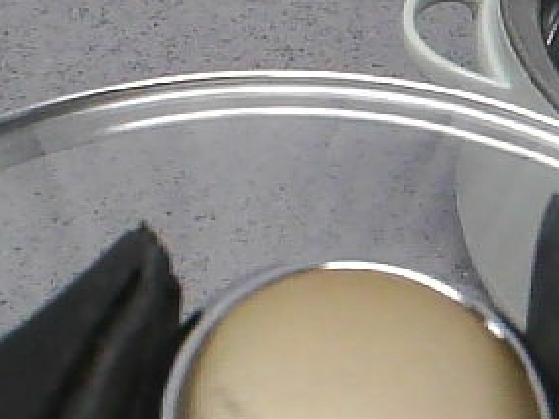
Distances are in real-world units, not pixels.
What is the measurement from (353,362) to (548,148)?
0.10 metres

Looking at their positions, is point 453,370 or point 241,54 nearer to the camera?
point 453,370

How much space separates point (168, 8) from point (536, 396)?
1.636ft

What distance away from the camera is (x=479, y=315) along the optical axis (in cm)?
10.6

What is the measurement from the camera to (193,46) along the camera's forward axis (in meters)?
0.55

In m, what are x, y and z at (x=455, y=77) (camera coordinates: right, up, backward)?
(0.063, 0.047, -0.338)

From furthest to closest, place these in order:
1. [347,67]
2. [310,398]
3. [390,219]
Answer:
[347,67]
[390,219]
[310,398]

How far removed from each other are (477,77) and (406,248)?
10.7 centimetres

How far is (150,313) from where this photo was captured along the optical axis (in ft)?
0.36

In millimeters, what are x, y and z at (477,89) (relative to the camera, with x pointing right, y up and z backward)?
(70, 42, -336)

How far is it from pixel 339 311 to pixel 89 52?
18.19 inches

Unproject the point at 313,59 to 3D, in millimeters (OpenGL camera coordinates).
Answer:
(19, 83, -535)

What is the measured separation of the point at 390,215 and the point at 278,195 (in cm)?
5.2

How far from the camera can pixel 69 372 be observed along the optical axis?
0.294ft

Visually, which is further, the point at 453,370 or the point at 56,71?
the point at 56,71

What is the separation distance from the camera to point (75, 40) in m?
0.55

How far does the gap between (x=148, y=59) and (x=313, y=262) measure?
44.2cm

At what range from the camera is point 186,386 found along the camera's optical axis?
101 millimetres

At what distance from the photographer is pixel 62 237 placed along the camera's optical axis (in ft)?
1.42

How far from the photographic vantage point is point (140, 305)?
0.350 ft

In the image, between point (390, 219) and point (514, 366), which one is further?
point (390, 219)

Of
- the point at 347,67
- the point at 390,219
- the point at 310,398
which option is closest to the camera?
the point at 310,398

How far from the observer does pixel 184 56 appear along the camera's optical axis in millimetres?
540
